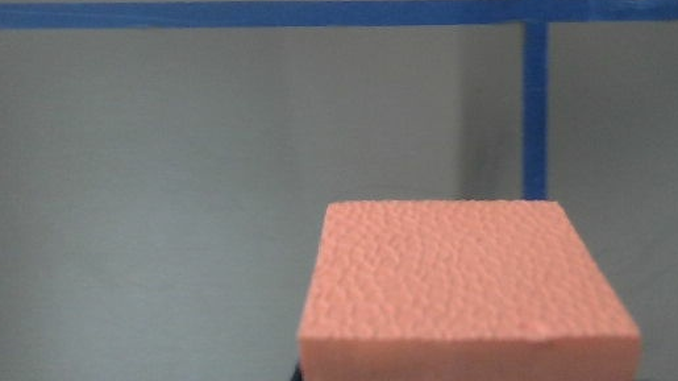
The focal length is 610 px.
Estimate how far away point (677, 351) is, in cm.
25.8
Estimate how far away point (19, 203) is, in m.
0.248
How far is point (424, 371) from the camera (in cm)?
11.1
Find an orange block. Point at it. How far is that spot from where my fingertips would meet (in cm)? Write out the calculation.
Where the fingertips would meet: at (448, 350), depth: about 16.0 cm
Orange block: at (466, 322), depth: about 11.3 cm
Forward = object depth - fingertip depth = 11.3 - 16.0 = -4.7 cm
Right of the fingertips: about 0.0 cm
Down from the fingertips: about -2.2 cm
Distance = sqrt(forward^2 + right^2 + down^2) = sqrt((-4.7)^2 + 0.0^2 + (-2.2)^2) = 5.2 cm
